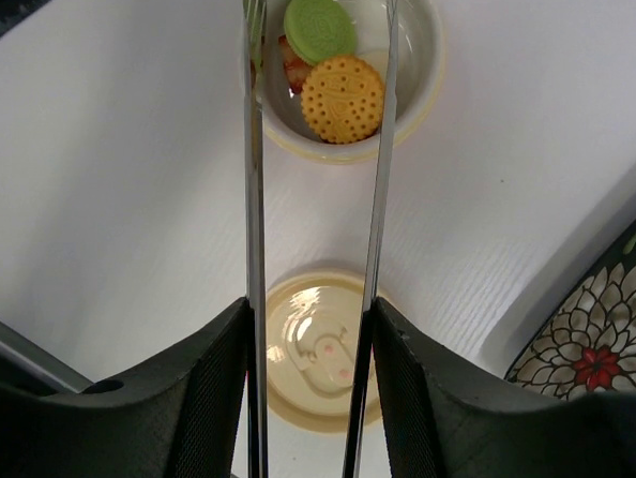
### What's the camera depth reading for the green round at pixel (320, 28)?
(A) 23.5 cm (B) 58.3 cm (C) 14.9 cm (D) 37.0 cm
A

### Distance from camera to the orange round at pixel (342, 99) minus distance to the surface at (460, 419): what is it?
(A) 30.7 cm (B) 17.5 cm (C) 94.9 cm (D) 54.0 cm
B

### Camera distance of the surface at (233, 149)?
(A) 29.0 cm (B) 57.4 cm (C) 224.7 cm (D) 113.6 cm
A

### Range to the surface at (334, 441)?
(A) 65.8 cm (B) 30.8 cm
B

### How much distance separates the camera from the surface at (444, 127)?
(A) 27.0 cm (B) 18.0 cm
A

